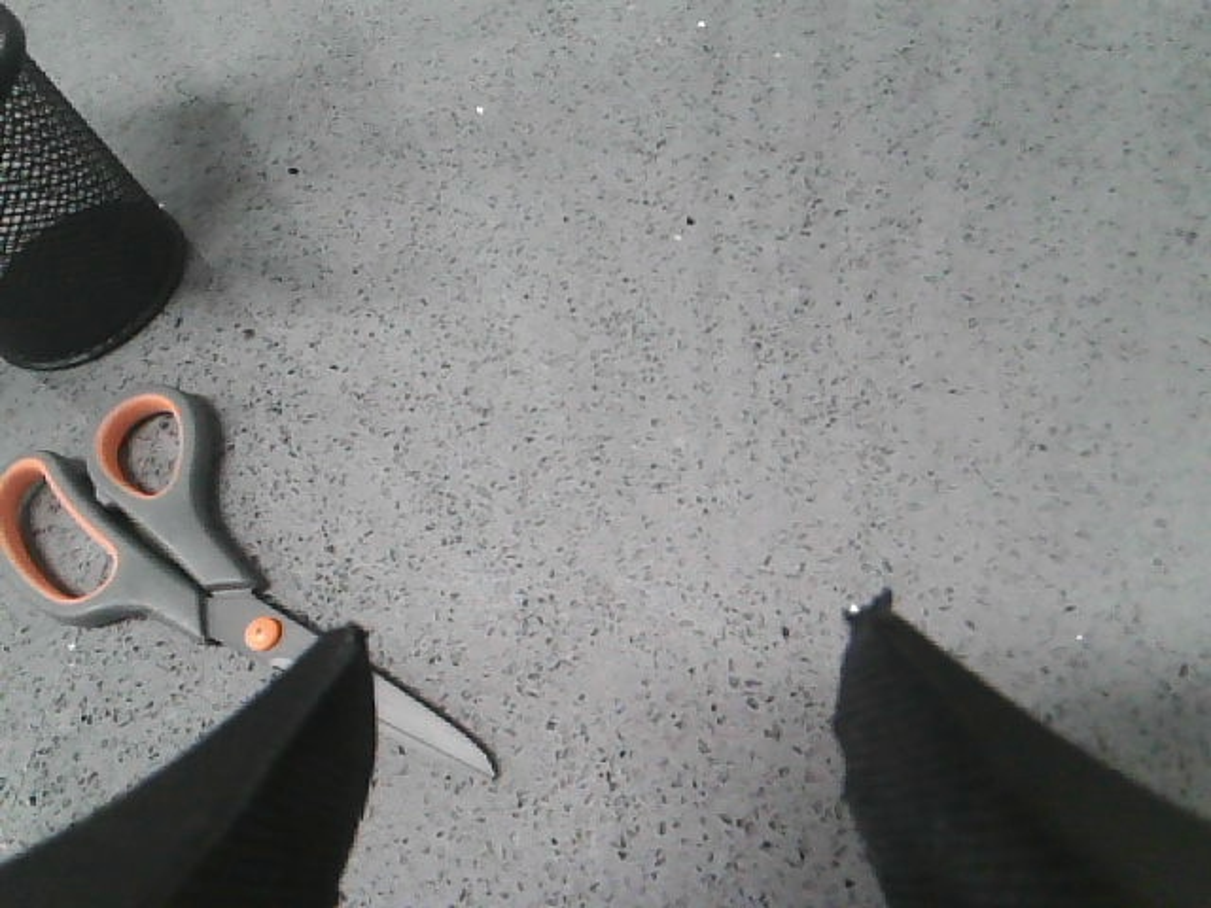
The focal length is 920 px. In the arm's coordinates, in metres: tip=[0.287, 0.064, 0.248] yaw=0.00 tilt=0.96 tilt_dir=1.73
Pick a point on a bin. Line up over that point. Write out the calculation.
Bin: at (67, 239)
Going straight down, the gripper lands at: (742, 853)
Error right in the picture: about -0.208 m
Error up in the picture: about 0.203 m
Picture right, in the arm's axes = (cos(yaw), sin(yaw)) = (cos(0.00), sin(0.00)) = (1.000, 0.000)
Picture up, in the arm's axes = (-sin(yaw), cos(yaw)) = (0.000, 1.000)
Move = error right * picture right + error up * picture up = -0.208 * (1.000, 0.000) + 0.203 * (0.000, 1.000) = (-0.208, 0.203) m
Target = tip + move = (0.287, 0.064) + (-0.208, 0.203) = (0.079, 0.267) m
Distance to move = sqrt((-0.208)^2 + 0.203^2) = 0.291 m
Already lined up (within 0.02 m)? 0.291 >= 0.02, so no
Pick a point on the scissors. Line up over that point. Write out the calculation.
Scissors: at (173, 560)
Going straight down, the gripper lands at: (742, 853)
Error right in the picture: about -0.167 m
Error up in the picture: about 0.093 m
Picture right, in the arm's axes = (cos(yaw), sin(yaw)) = (cos(0.00), sin(0.00)) = (1.000, 0.000)
Picture up, in the arm's axes = (-sin(yaw), cos(yaw)) = (0.000, 1.000)
Move = error right * picture right + error up * picture up = -0.167 * (1.000, 0.000) + 0.093 * (0.000, 1.000) = (-0.167, 0.093) m
Target = tip + move = (0.287, 0.064) + (-0.167, 0.093) = (0.120, 0.157) m
Distance to move = sqrt((-0.167)^2 + 0.093^2) = 0.191 m
Already lined up (within 0.02 m)? 0.191 >= 0.02, so no
